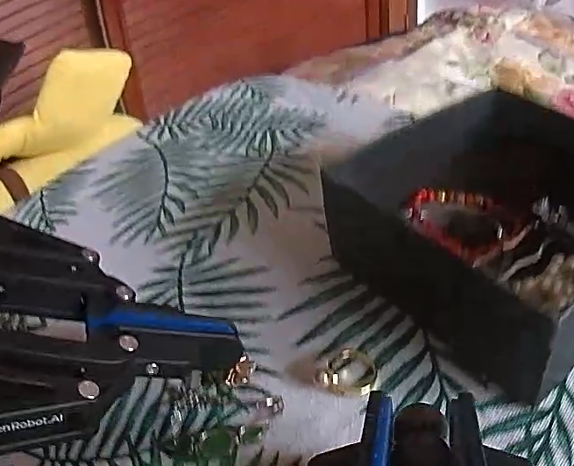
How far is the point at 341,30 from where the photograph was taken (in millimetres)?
1264

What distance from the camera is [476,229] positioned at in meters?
0.258

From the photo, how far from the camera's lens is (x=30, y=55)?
0.818 metres

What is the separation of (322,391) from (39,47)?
848 millimetres

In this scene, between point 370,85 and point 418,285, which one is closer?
point 418,285

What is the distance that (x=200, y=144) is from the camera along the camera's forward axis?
40.2 centimetres

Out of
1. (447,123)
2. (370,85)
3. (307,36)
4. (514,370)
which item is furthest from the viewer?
(307,36)

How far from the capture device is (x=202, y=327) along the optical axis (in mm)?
205

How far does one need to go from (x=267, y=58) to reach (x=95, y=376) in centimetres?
106.8

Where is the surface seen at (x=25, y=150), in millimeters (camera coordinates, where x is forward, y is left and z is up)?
(619, 334, 106)

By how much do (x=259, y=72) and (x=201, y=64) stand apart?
0.533 ft

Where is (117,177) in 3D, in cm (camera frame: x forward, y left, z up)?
(38.6, 12.7, 4.2)

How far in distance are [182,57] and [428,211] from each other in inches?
33.39

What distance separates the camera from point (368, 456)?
0.095 meters

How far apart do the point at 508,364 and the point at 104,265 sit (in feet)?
0.753

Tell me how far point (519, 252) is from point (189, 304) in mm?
164

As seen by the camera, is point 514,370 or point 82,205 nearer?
point 514,370

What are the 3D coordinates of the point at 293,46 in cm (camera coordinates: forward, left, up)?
(118.3, 0.1, 42.1)

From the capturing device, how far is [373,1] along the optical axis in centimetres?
129.7

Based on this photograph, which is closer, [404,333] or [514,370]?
[514,370]

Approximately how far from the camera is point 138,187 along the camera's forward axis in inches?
14.54

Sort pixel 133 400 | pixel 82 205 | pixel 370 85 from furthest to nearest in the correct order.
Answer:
1. pixel 370 85
2. pixel 82 205
3. pixel 133 400

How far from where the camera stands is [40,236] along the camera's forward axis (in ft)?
0.698
